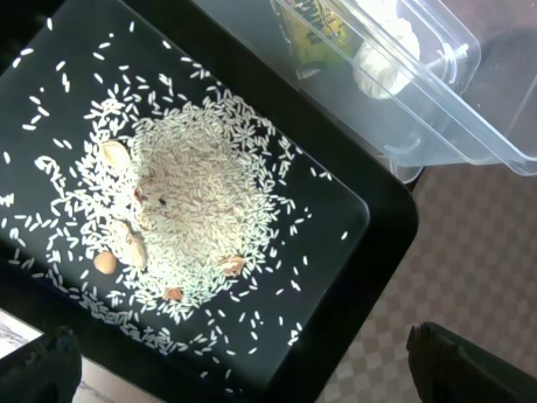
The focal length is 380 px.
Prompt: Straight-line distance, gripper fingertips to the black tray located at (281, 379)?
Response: My estimate: 18.3 cm.

